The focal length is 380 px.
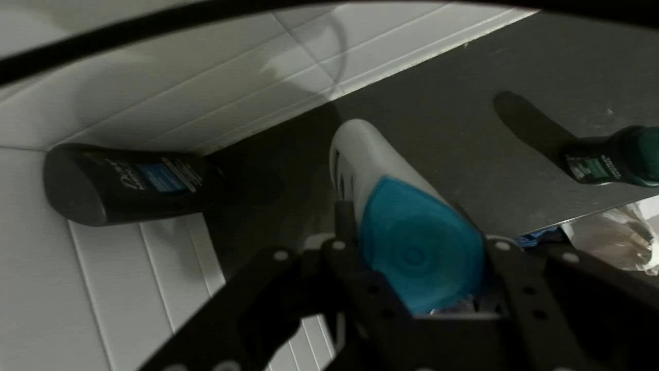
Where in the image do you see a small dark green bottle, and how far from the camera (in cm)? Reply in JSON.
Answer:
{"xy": [602, 159], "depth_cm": 30.1}

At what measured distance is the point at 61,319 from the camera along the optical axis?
10.98 inches

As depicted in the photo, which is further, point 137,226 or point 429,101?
point 429,101

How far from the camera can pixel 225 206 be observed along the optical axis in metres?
0.490

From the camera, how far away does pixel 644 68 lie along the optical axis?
0.373 meters

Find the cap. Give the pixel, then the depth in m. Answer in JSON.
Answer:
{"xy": [416, 252], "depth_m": 0.134}

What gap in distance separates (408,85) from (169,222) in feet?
1.032

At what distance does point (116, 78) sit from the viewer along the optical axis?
24.7cm

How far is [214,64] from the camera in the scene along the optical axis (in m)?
0.273

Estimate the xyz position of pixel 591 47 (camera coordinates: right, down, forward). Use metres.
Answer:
(0.267, -0.142, 0.387)

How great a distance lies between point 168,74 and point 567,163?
372mm

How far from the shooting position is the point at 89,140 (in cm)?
32.5

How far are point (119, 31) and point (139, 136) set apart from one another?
0.175m

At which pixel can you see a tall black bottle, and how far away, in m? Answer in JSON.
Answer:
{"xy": [139, 180], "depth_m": 0.348}

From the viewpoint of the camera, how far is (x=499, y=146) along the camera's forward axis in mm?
406

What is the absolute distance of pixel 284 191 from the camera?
18.54 inches

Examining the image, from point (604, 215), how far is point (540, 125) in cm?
83.8

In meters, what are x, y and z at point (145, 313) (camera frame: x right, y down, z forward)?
(-0.172, 0.119, 0.354)

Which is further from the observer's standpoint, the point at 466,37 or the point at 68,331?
the point at 466,37

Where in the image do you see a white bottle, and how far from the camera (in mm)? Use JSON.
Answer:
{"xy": [373, 155], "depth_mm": 190}

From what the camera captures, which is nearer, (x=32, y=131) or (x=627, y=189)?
(x=32, y=131)
